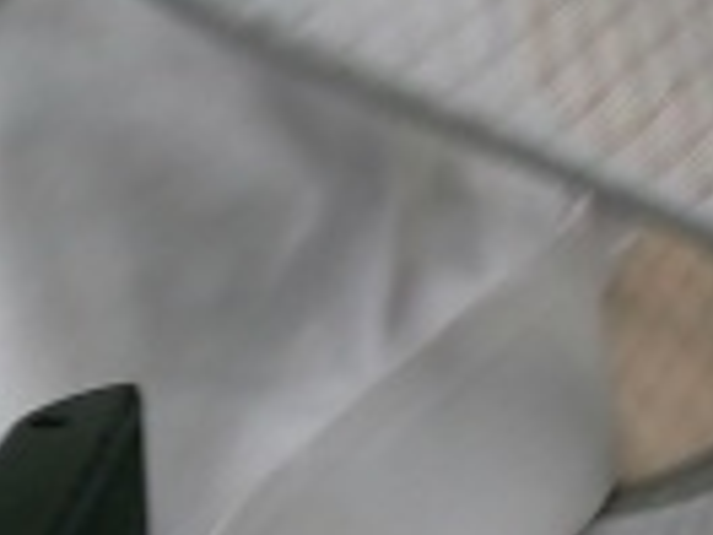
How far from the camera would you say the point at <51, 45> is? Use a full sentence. From where the picture was taken, the point at <51, 45> is about 170mm away.
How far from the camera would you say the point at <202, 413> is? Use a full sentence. From where the picture was taken, the point at <202, 413> is about 160mm away.
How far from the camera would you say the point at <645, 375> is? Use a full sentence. From where the picture was taken, the point at <645, 375> is about 209mm away.
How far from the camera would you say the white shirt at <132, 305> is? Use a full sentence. From where the picture was taken, the white shirt at <132, 305> is about 162mm away.
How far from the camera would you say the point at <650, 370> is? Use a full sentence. From where the picture was taken, the point at <650, 370> is about 210mm away.
